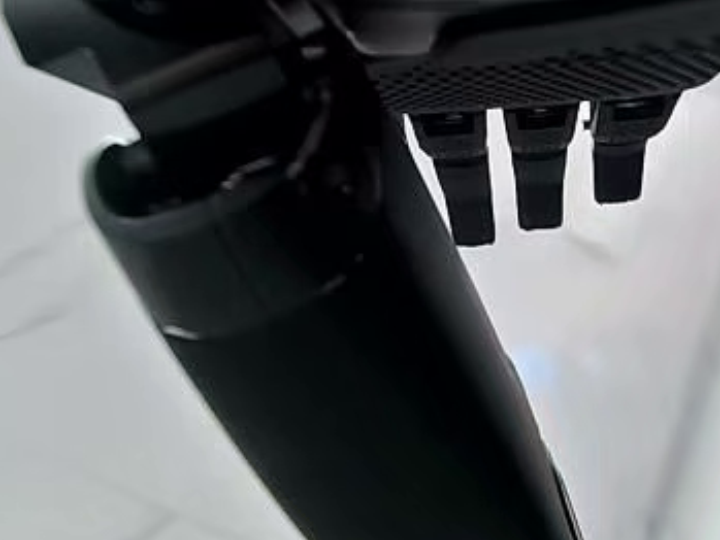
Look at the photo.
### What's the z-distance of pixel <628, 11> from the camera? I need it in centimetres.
6.1 cm

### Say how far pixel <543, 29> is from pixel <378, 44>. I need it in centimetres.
1.7 cm

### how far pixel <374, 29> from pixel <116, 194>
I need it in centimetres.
3.0 cm

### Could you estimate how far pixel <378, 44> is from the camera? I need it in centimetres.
6.5 cm

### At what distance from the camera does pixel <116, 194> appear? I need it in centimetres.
6.8 cm

